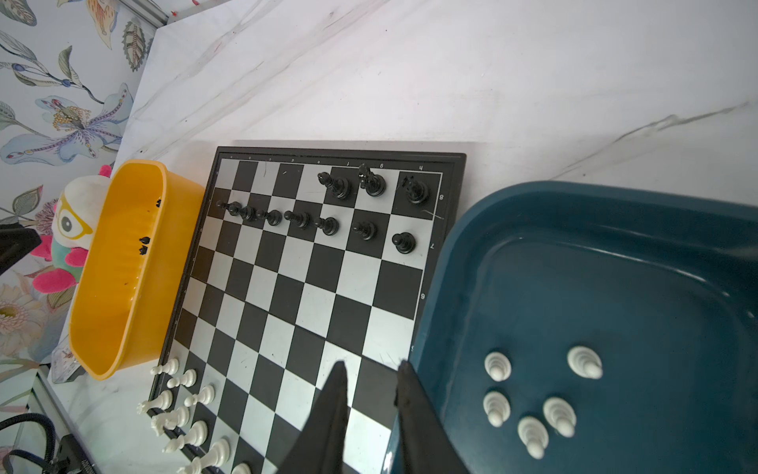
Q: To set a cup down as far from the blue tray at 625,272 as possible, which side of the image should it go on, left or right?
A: Left.
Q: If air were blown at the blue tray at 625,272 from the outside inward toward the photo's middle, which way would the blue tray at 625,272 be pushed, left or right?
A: Left.
